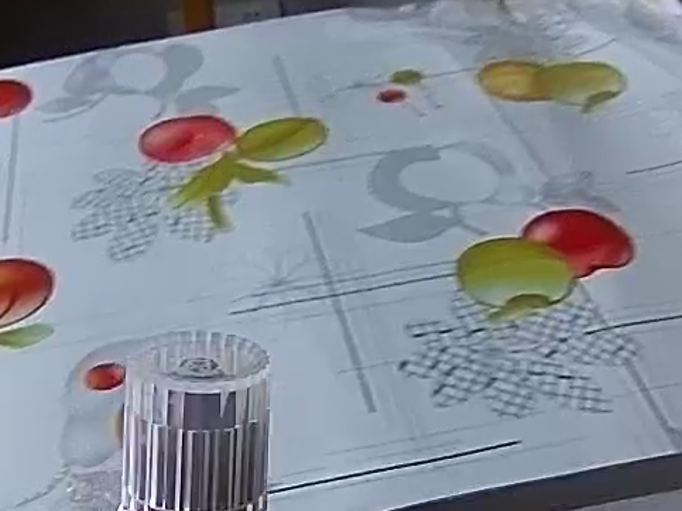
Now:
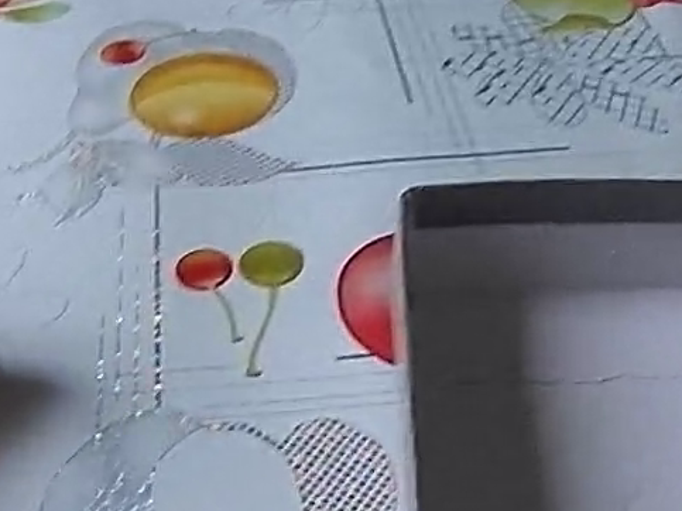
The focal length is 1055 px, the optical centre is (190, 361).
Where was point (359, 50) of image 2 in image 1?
[322, 359]
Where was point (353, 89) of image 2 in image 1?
[320, 402]
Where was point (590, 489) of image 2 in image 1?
out of view
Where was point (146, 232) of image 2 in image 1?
out of view
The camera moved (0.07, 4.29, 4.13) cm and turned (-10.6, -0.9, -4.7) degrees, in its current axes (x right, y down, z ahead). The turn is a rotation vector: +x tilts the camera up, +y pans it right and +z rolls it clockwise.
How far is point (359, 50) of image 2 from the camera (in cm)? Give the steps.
Match in image 1: (322, 359)
Lens distortion: too large to triangulate
Depth by eye ~ 38.7 cm
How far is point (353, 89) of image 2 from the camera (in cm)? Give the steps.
Match in image 1: (320, 402)
Lens distortion: too large to triangulate
Depth by eye ~ 37.1 cm
